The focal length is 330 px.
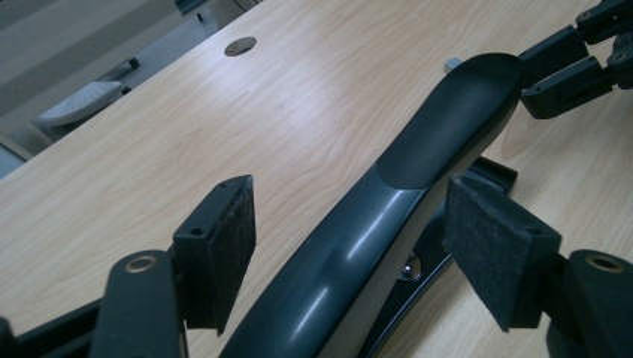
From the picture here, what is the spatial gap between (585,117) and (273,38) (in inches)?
14.56

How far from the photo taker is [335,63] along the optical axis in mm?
374

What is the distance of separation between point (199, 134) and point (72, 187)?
15.5 centimetres

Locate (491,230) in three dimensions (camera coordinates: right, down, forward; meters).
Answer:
(0.042, 0.012, 0.078)

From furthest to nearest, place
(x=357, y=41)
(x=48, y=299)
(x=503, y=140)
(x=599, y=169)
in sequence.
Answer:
(x=357, y=41) > (x=48, y=299) > (x=503, y=140) > (x=599, y=169)

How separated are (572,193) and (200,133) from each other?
33.7cm

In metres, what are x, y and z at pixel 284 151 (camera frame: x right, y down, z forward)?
(-0.031, -0.026, 0.307)

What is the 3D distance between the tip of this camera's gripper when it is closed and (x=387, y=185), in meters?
0.031

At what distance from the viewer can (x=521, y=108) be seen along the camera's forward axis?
26.4 centimetres

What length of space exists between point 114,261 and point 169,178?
0.091 m

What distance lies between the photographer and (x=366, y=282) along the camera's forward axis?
12.2 cm

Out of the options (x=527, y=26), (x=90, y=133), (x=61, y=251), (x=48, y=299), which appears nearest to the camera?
(x=48, y=299)

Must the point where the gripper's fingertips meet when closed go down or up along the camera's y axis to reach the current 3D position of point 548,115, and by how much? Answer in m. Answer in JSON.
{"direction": "up", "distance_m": 0.049}

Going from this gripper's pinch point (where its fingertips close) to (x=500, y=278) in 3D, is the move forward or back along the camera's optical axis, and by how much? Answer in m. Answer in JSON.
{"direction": "back", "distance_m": 0.039}

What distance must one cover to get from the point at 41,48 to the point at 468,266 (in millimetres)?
1500

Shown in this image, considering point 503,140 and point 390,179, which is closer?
point 390,179

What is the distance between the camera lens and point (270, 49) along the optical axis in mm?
433

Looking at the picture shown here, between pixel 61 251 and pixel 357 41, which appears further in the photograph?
pixel 357 41

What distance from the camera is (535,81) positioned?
0.212 m

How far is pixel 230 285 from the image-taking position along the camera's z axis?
83 mm

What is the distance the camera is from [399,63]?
34.3cm

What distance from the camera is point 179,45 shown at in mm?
1992

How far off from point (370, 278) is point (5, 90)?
4.854ft

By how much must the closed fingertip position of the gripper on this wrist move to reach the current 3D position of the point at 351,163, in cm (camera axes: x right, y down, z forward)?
(1.9, -2.1, 16.3)

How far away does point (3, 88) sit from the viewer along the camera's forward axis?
1.082 m

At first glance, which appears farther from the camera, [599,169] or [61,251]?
[61,251]

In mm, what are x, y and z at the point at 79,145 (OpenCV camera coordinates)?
(-304, -43, 411)
